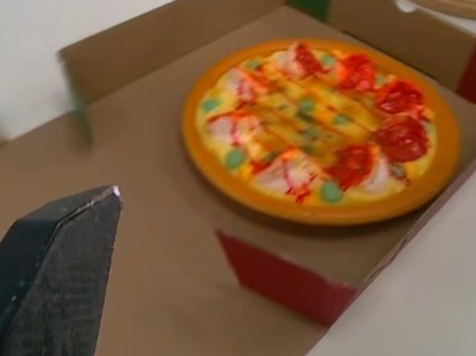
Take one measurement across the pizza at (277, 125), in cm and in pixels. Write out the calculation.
Real size ≈ 15.0 cm
Edges: (191, 129), (436, 120)
Size in pixels = sqrt((436 - 191)^2 + (129 - 120)^2) = 245 px
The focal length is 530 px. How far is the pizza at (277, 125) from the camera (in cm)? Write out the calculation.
Depth = focal length * real size / size in pixels = 530 * 15.0 / 245 = 32.4 cm
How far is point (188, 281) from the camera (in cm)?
25.6
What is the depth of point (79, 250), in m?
0.08
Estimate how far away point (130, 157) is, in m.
0.31
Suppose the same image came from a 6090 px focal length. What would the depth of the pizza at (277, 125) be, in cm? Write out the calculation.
Depth = focal length * real size / size in pixels = 6090 * 15.0 / 245 = 372.9 cm
